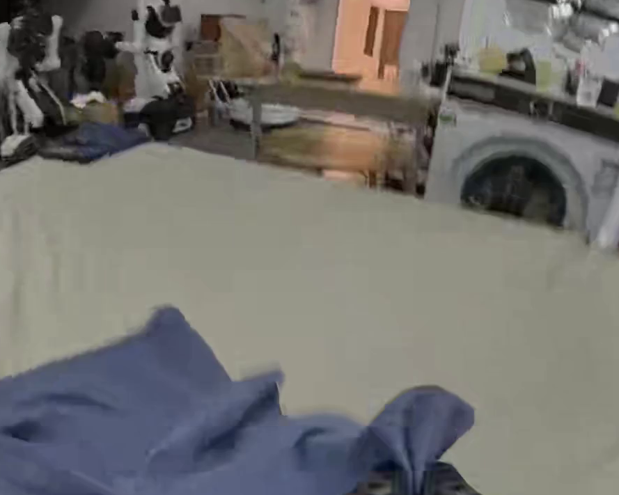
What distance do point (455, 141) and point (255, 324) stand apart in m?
0.94

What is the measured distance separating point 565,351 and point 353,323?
0.26 metres

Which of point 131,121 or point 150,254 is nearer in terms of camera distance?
point 150,254

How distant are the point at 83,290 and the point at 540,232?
2.627 ft

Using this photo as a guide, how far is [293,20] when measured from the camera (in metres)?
5.46

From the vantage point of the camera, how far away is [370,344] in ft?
1.35

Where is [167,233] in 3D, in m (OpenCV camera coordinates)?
(-0.232, -0.026, 0.630)

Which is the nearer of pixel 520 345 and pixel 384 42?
pixel 520 345

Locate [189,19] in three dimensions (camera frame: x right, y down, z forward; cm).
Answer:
(-175.2, -302.5, 473.4)

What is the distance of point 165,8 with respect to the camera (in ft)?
10.49

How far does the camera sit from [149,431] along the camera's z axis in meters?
0.29

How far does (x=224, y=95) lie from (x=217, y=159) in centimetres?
375.1

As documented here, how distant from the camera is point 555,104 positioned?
92.8 centimetres

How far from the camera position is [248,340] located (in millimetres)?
418

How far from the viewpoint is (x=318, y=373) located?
375 mm

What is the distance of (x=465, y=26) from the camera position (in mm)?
5128

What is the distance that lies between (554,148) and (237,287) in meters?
0.98

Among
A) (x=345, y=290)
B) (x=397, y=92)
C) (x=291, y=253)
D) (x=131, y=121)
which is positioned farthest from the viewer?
(x=131, y=121)

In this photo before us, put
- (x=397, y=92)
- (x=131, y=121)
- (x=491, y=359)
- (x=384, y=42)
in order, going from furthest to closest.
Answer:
(x=384, y=42)
(x=131, y=121)
(x=397, y=92)
(x=491, y=359)

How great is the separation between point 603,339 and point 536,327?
0.10 metres

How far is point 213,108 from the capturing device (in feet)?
14.76

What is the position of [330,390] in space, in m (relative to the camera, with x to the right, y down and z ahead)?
(0.016, 0.133, 0.356)

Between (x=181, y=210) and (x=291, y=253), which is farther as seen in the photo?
(x=181, y=210)
